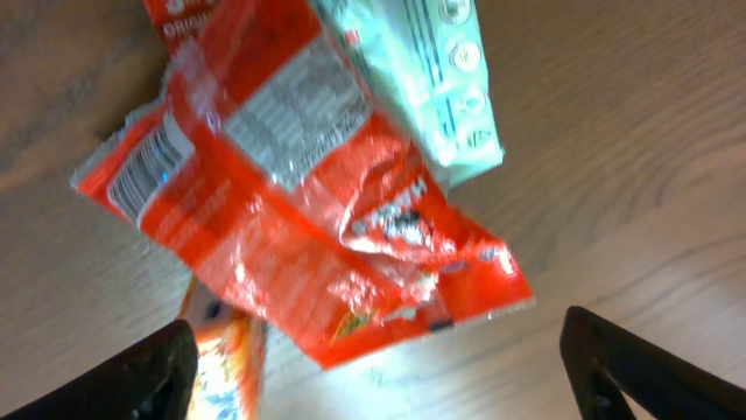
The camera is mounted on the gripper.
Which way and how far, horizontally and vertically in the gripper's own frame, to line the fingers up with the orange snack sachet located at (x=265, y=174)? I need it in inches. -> You'd move 1.3 in to the left and 1.2 in up.
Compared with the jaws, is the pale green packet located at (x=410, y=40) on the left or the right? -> From what I can see, right.
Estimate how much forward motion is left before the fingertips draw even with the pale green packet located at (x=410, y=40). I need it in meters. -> Around 0.089 m to go.
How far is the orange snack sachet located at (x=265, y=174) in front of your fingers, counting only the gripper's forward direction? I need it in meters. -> It's 0.042 m.
